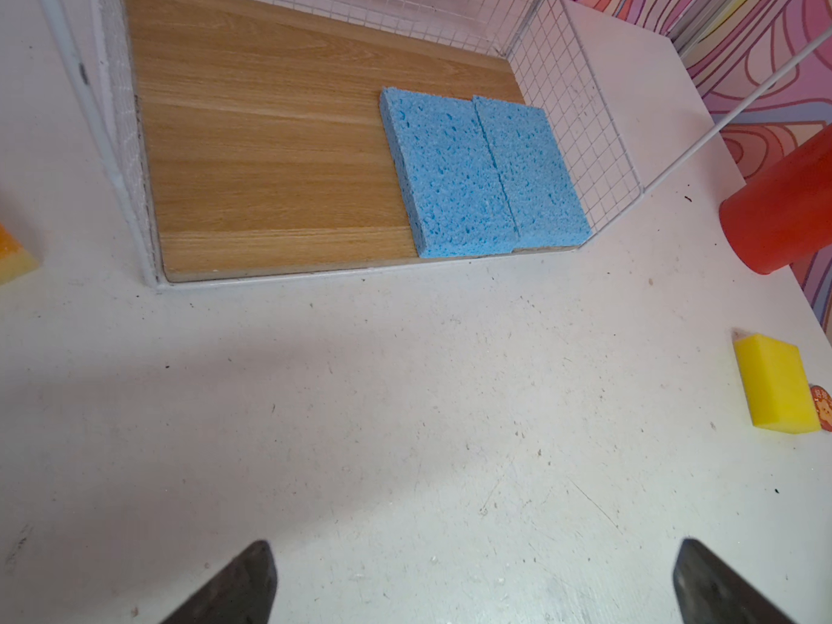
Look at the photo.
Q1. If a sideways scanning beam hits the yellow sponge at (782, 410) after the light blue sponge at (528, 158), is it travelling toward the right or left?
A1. right

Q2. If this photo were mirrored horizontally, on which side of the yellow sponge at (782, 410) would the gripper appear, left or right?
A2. right

